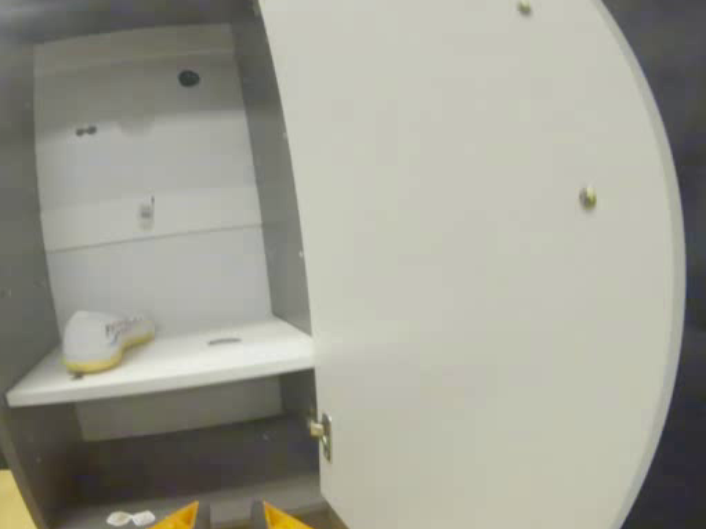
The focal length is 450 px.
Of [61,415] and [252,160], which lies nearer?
[61,415]

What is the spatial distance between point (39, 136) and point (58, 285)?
0.285 meters

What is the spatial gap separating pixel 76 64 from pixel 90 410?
2.219 ft

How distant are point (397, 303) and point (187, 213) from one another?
1.507 feet

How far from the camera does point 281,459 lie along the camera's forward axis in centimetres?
55.0

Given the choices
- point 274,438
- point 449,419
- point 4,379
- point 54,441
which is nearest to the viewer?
point 449,419

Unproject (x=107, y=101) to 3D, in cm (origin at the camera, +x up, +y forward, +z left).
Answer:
(32.1, 61.3, 37.0)

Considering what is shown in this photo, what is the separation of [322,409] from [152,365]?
18.8 cm

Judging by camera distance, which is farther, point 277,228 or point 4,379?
point 277,228

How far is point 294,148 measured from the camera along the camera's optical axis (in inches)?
17.08

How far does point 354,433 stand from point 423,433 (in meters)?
0.111

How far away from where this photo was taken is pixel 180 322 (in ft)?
2.141

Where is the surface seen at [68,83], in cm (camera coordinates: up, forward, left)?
(36.9, 58.7, 43.3)

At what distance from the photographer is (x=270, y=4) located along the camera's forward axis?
415mm

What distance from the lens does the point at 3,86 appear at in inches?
16.50

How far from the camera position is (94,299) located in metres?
0.602

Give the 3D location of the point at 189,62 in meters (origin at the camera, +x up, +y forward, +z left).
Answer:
(0.404, 0.665, 0.245)

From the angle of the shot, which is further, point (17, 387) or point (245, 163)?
point (245, 163)

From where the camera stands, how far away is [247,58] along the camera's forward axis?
0.630 metres

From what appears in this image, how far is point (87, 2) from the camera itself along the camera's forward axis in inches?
18.48

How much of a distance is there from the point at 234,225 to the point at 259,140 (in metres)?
0.158

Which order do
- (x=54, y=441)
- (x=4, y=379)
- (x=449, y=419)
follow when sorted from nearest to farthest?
1. (x=449, y=419)
2. (x=4, y=379)
3. (x=54, y=441)

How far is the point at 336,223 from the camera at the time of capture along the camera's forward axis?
1.255 ft
